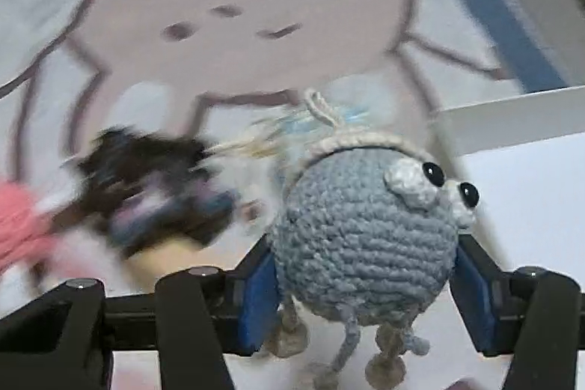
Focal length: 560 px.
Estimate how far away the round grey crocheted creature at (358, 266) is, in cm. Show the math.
Real span ≈ 4.3 cm
Edges: (270, 235), (438, 294)
Span in pixels = √((438 - 270)² + (294 - 235)²) = 178 px
Depth = focal length · real span / span in pixels = 560 · 4.3 / 178 = 13.5 cm
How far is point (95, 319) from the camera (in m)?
0.082
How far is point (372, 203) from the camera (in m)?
0.126
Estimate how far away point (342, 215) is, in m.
0.125
